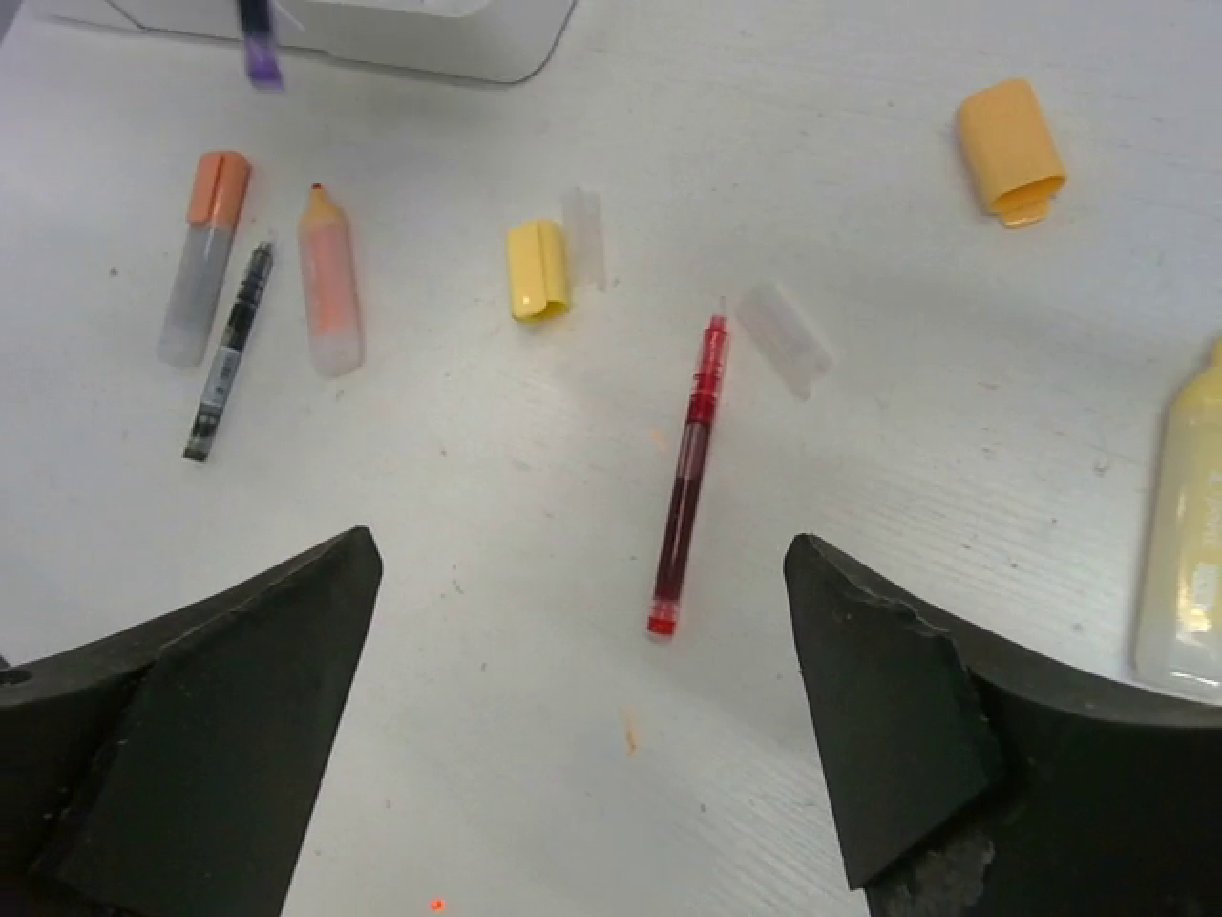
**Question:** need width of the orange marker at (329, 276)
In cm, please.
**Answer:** The orange marker at (329, 276): about 2.3 cm.

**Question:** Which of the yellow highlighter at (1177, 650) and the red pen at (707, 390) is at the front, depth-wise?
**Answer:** The yellow highlighter, by the look of it.

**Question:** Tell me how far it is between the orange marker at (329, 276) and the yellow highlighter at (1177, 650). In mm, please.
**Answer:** Around 345 mm.

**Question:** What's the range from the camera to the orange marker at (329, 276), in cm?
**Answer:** Approximately 34.3 cm.

